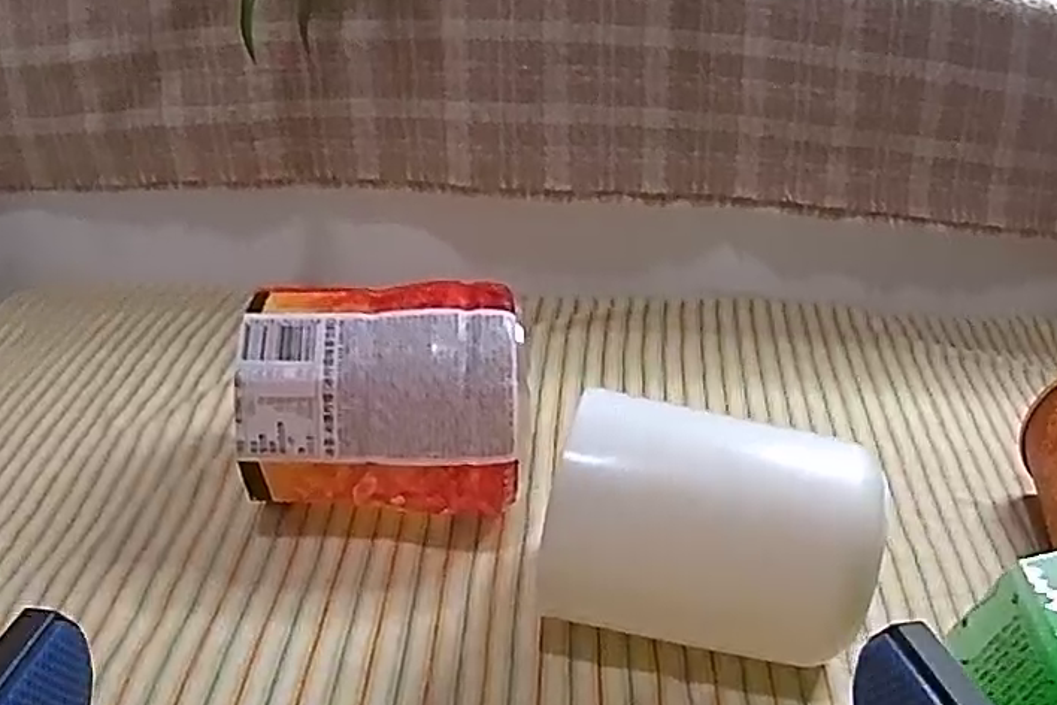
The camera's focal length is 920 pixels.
Distance to the camera of the striped cloth near column 756, row 69, compared with the white cup: farther.
In image terms, the vertical direction the striped cloth near column 756, row 69 must move to reach the white cup is down.
